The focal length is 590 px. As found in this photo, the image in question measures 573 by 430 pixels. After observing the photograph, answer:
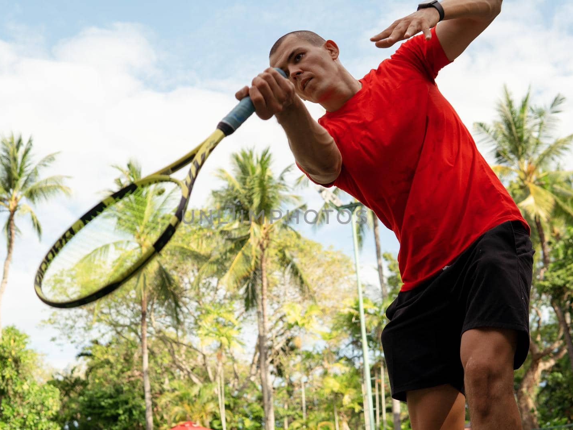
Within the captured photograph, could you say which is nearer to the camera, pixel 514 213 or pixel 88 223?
pixel 514 213

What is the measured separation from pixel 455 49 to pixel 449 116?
0.29 metres

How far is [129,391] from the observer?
30246 mm

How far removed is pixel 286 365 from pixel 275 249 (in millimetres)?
8209

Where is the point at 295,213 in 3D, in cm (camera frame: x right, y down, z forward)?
(41, -6, 2767)

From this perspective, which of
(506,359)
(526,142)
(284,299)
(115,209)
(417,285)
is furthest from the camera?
(284,299)

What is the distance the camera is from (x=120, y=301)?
1242 inches

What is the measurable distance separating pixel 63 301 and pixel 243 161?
25.7 m

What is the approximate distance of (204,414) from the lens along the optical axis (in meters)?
27.8

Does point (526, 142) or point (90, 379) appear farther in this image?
point (90, 379)

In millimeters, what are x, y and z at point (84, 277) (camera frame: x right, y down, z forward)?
(-980, 303, 2867)

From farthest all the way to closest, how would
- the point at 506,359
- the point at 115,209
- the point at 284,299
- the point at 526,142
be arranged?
the point at 284,299, the point at 526,142, the point at 115,209, the point at 506,359

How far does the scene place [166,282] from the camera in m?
26.8

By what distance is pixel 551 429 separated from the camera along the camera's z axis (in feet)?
39.1

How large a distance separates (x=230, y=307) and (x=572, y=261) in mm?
15336

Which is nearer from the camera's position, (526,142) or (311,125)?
(311,125)

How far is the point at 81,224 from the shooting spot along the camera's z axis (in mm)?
2506

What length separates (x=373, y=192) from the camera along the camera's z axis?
2266mm

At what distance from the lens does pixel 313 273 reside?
32417 mm

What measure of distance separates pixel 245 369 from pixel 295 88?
35.4 metres

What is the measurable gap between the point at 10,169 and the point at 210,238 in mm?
10456

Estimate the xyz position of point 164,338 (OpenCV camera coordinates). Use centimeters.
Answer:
(-684, 695, 3329)

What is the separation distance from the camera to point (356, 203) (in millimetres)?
17207
